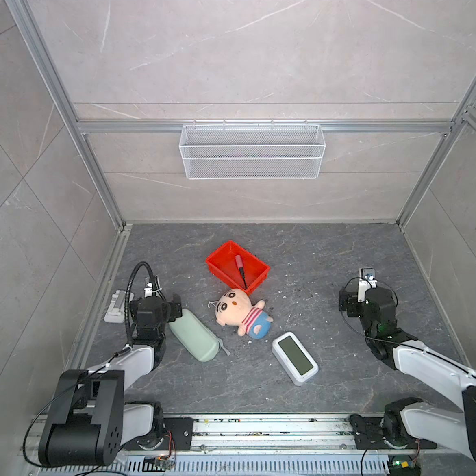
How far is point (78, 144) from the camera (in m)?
0.962
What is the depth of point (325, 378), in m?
0.840
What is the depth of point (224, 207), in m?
1.228
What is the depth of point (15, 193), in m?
0.716
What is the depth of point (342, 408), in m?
0.795
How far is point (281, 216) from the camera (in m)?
1.254
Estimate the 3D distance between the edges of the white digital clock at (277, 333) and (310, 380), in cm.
15.1
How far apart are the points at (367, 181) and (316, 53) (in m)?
0.502
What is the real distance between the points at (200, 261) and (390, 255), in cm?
71.9
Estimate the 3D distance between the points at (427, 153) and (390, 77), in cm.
32.6
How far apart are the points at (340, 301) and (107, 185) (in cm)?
92.9
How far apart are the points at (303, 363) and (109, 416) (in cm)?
54.0
